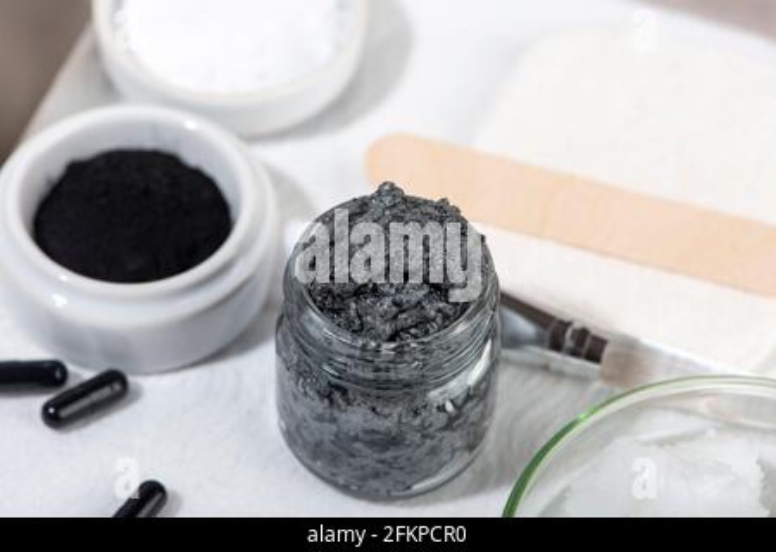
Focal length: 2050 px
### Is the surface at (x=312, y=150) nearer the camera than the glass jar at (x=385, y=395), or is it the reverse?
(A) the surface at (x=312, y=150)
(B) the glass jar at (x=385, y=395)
B

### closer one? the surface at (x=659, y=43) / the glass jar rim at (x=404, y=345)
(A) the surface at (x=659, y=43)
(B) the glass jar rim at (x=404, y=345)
B

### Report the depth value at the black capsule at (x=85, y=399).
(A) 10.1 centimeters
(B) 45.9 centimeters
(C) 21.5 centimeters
B

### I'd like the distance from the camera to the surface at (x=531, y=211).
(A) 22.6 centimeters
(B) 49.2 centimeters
B

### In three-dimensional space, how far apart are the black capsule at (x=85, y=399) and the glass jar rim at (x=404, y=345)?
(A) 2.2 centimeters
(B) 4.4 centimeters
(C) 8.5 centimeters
C

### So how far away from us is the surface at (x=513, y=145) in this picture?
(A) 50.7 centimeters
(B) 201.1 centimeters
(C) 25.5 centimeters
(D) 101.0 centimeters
A

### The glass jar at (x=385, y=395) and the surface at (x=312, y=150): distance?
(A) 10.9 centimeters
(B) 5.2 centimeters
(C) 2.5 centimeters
A

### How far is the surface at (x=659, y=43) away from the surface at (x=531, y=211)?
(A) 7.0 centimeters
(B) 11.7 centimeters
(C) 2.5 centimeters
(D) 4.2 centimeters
A

